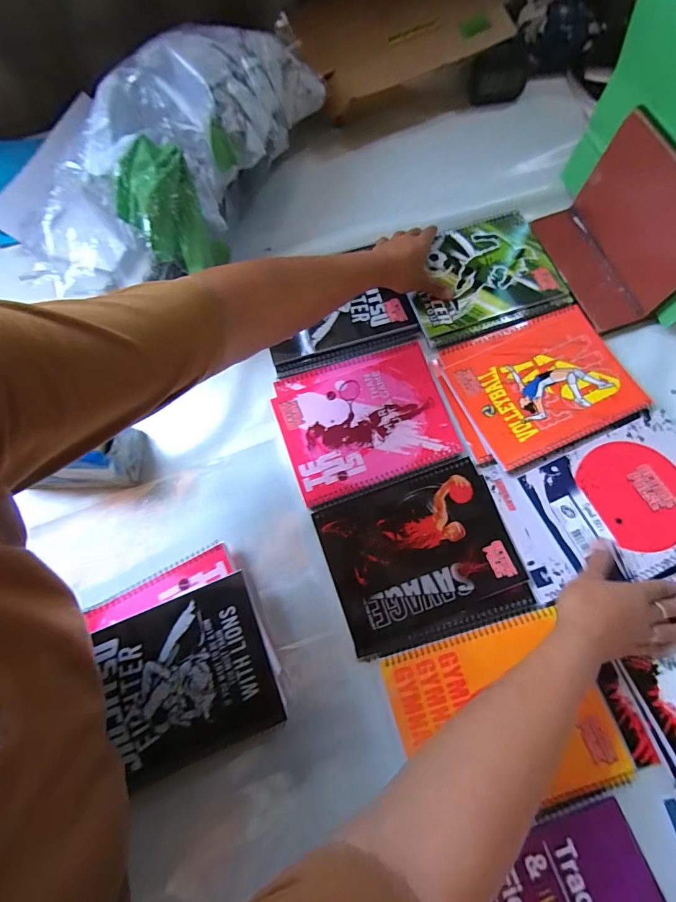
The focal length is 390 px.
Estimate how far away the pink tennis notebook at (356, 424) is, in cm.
48.2
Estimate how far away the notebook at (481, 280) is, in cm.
53.3
